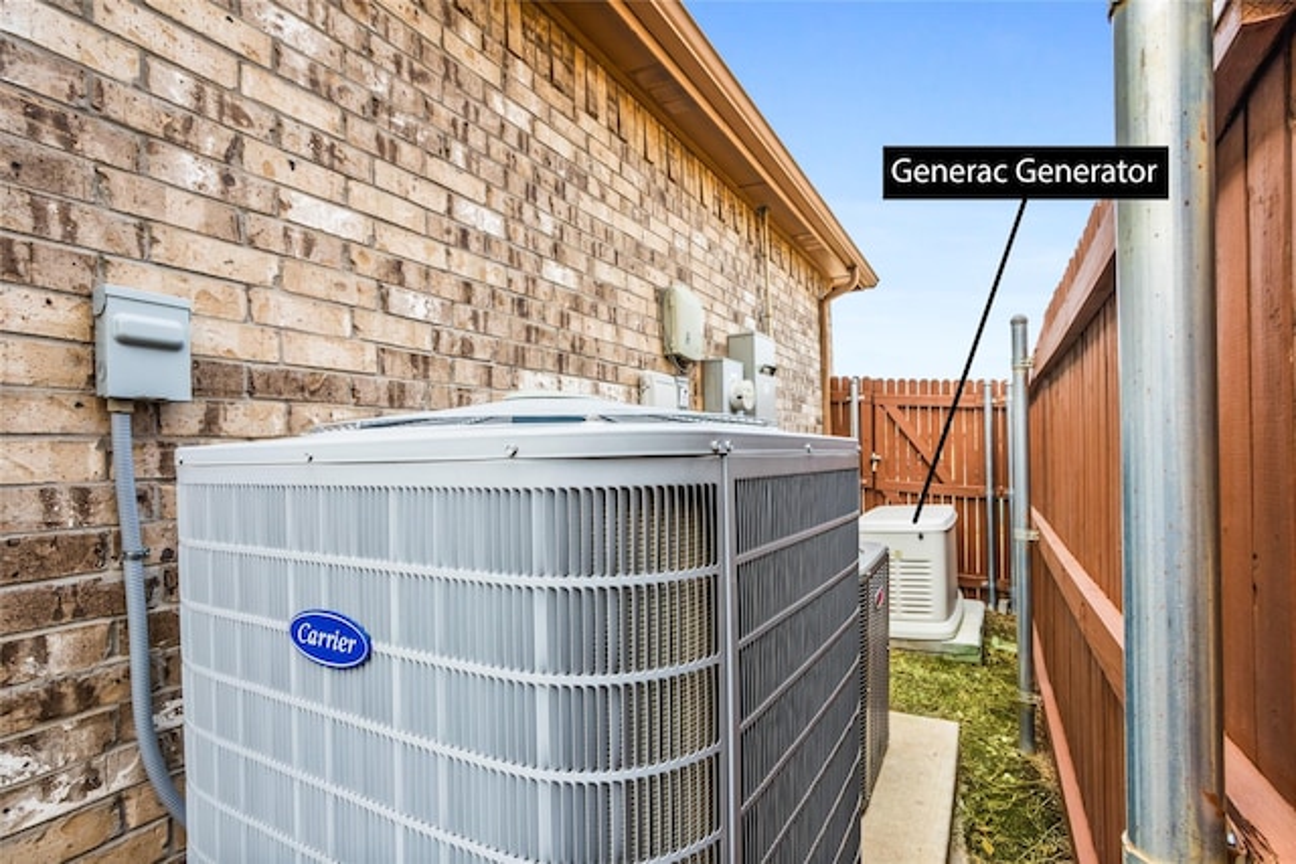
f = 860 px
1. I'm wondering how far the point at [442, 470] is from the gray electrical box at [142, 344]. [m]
0.84 metres.
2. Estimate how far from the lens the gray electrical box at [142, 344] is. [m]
1.68 metres.
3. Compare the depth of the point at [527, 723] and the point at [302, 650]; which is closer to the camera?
The point at [527, 723].
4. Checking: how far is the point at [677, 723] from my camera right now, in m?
1.23 metres.
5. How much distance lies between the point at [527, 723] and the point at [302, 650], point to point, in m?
0.45 metres.
